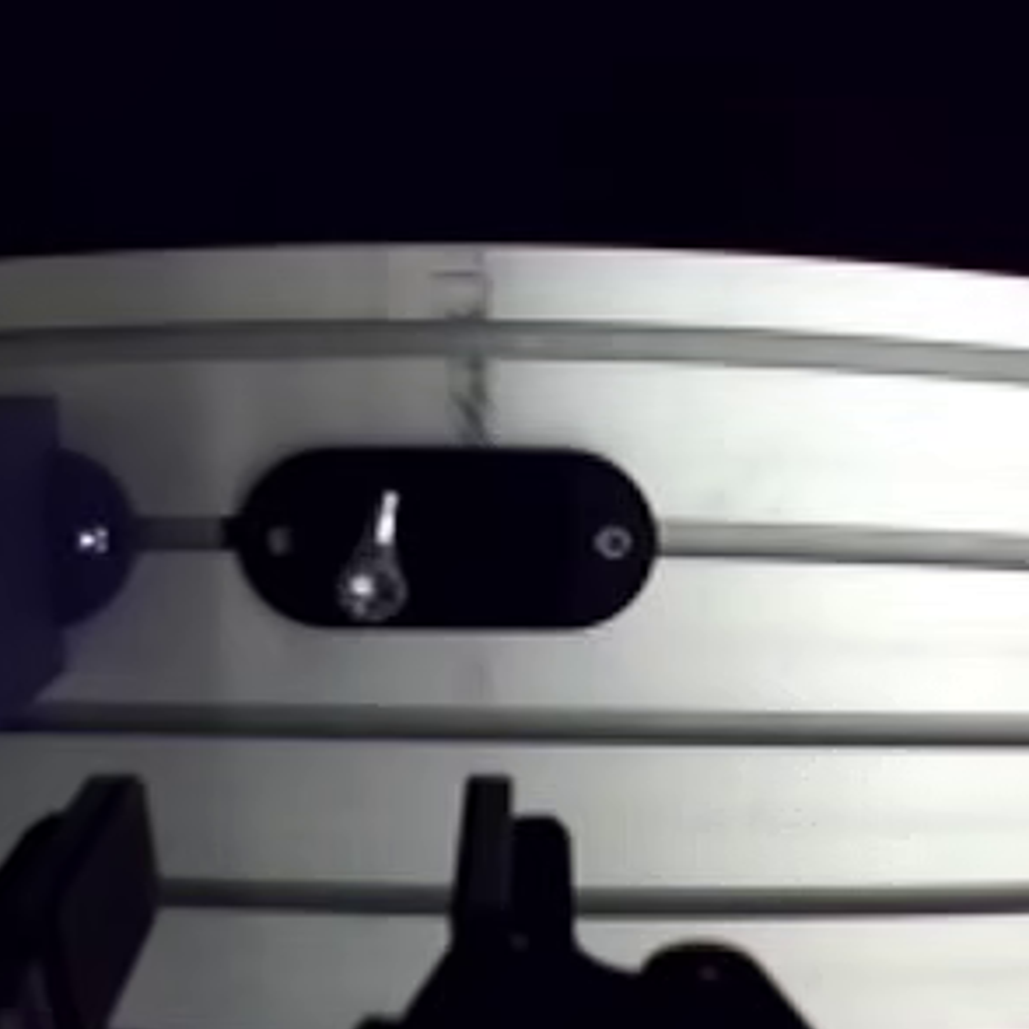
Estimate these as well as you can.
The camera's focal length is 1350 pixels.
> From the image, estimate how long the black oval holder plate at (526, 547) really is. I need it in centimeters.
close to 10.6 cm
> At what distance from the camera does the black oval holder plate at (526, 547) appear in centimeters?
32.9 cm or so.
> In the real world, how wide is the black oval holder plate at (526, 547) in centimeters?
Something like 4.4 cm.
